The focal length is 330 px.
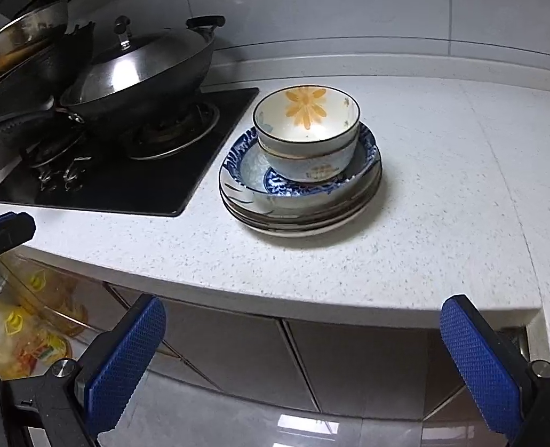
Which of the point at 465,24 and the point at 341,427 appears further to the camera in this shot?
the point at 341,427

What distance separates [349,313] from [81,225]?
1.362 ft

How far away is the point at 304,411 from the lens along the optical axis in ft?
2.950

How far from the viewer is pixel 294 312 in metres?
0.326

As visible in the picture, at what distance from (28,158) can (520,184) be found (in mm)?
1078

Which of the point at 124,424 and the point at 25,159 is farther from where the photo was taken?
the point at 124,424

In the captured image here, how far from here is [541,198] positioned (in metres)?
0.318

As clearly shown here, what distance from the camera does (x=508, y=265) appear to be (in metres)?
0.273

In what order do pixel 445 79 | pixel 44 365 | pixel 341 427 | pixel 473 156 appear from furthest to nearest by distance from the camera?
pixel 44 365
pixel 341 427
pixel 445 79
pixel 473 156

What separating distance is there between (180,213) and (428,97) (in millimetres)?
484

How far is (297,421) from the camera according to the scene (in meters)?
0.885

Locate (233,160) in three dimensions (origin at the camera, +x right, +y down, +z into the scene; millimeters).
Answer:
(-48, -72, 369)

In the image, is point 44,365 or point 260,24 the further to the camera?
point 44,365

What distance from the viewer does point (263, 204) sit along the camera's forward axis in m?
0.320

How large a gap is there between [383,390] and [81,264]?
1.823 feet

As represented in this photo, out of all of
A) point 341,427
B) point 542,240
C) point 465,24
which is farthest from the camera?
point 341,427

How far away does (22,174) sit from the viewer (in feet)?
2.156

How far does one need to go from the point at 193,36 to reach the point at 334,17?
0.297m

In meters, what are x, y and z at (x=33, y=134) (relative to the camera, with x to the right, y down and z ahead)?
(-0.579, -0.197, 0.598)

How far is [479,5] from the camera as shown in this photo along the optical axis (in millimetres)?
456

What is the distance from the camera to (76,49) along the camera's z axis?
0.547 metres

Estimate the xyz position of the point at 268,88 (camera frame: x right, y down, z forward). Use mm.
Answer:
(-17, -295, 673)

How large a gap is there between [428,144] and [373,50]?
1.019 ft
